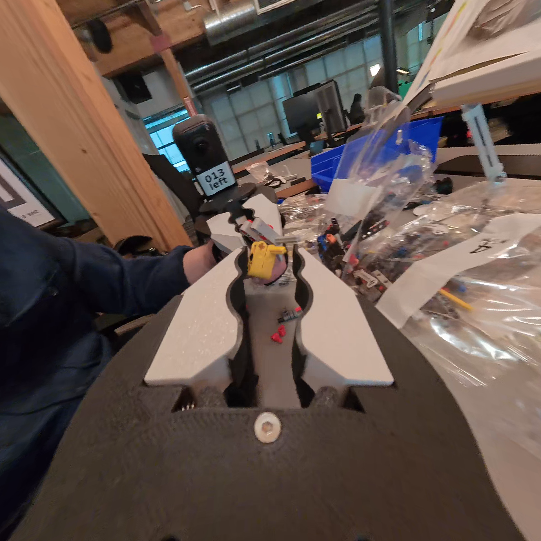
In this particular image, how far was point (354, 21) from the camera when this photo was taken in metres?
4.929

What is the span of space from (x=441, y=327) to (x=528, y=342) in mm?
52

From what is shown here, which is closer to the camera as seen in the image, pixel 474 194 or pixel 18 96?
pixel 474 194

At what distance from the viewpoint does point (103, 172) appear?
2.040 ft

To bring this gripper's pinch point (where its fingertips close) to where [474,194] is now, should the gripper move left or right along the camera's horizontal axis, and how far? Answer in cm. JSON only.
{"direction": "right", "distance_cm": 32.6}

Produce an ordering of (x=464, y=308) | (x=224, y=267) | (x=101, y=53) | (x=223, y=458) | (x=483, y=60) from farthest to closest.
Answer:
(x=101, y=53) → (x=483, y=60) → (x=464, y=308) → (x=224, y=267) → (x=223, y=458)

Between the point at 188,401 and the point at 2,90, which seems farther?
the point at 2,90

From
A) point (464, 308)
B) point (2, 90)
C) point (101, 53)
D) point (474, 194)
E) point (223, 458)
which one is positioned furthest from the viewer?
point (101, 53)

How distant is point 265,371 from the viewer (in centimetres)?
23.5

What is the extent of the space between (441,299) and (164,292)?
39.1cm

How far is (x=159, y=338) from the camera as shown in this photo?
0.243ft

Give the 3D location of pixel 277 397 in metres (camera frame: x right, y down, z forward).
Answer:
(0.007, 0.116, 0.207)

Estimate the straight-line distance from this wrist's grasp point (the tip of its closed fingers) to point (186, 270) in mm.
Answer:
273

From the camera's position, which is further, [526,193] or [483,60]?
[526,193]

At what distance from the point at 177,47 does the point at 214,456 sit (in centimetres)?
597.4

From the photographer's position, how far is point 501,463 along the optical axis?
12.9cm

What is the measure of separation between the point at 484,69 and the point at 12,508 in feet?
2.182

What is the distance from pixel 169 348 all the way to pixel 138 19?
5.866m

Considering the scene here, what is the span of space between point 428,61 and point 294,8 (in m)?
5.101

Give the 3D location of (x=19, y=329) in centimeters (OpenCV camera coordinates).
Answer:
(-29.1, 6.8, 26.2)

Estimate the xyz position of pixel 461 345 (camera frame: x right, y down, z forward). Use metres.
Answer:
(0.158, 0.062, 0.188)

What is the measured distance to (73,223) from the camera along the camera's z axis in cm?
287.9

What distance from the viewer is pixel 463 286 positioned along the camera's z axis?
22.6 cm

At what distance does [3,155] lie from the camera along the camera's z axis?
0.639m

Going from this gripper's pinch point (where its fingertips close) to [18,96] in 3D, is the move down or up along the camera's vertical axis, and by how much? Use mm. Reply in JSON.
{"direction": "up", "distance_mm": 392}

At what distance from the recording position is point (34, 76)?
1.709 feet

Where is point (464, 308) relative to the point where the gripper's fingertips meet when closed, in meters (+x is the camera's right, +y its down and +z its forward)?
(0.180, 0.050, 0.059)
